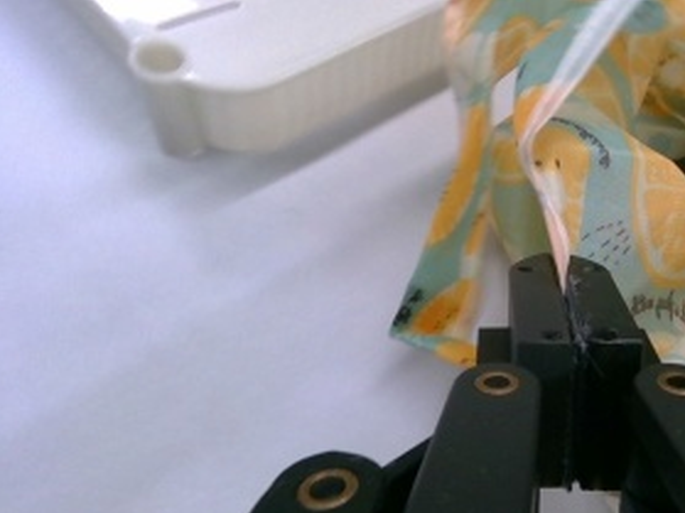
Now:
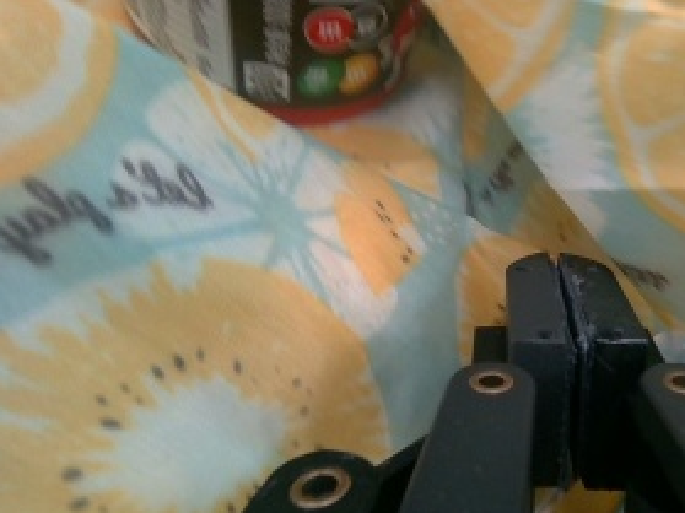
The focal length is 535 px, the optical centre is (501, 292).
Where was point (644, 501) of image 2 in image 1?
on the gripper
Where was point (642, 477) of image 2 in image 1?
on the gripper
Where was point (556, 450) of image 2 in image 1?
on the gripper
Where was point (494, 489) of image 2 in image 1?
on the gripper
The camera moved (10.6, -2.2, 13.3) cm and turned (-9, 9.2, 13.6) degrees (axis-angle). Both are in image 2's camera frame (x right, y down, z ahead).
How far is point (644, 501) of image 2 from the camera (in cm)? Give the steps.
Match in image 1: it moves with the camera, so can't triangulate
Depth ≈ 7.6 cm
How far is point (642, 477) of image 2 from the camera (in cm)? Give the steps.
Match in image 1: it moves with the camera, so can't triangulate
Depth ≈ 7.7 cm
